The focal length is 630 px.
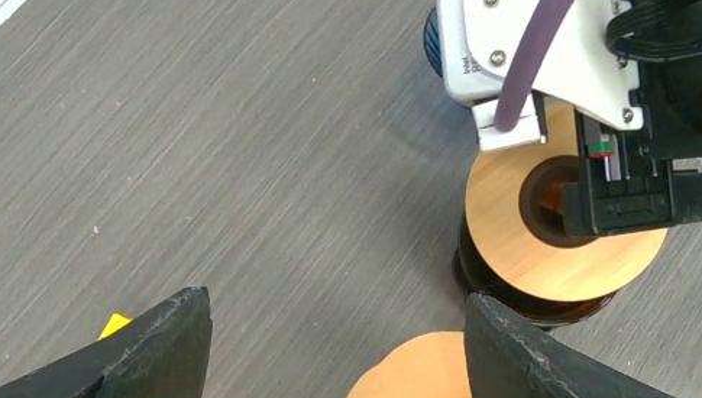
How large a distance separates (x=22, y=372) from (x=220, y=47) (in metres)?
0.308

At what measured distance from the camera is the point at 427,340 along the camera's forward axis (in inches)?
9.68

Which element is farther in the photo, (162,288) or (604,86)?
(162,288)

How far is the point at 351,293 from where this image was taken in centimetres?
47.1

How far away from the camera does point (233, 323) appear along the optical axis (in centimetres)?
46.6

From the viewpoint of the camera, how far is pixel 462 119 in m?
0.515

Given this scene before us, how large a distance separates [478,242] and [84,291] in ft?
0.998

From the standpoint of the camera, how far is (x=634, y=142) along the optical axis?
0.239m

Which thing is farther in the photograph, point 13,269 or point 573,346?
point 13,269

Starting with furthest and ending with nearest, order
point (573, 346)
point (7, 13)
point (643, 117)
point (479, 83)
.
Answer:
point (7, 13), point (573, 346), point (643, 117), point (479, 83)

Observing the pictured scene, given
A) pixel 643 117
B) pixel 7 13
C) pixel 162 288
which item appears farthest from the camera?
pixel 7 13

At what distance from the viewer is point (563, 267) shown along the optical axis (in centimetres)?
37.5

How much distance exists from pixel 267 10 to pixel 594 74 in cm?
39.2

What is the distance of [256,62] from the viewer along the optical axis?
54.3 cm

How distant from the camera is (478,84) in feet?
0.700

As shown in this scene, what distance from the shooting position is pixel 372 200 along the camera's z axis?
0.495 m

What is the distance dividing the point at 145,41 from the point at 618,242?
42.1 centimetres

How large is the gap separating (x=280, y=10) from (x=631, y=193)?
0.389 metres

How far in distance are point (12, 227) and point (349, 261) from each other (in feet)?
0.902

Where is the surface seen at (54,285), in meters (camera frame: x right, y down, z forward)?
(-0.232, 0.068, 0.483)

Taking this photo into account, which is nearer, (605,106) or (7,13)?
(605,106)

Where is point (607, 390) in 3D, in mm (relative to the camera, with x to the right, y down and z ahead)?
(36, 27, 86)

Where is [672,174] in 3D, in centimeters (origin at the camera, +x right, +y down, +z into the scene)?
(13.3, -1.0, 26.0)
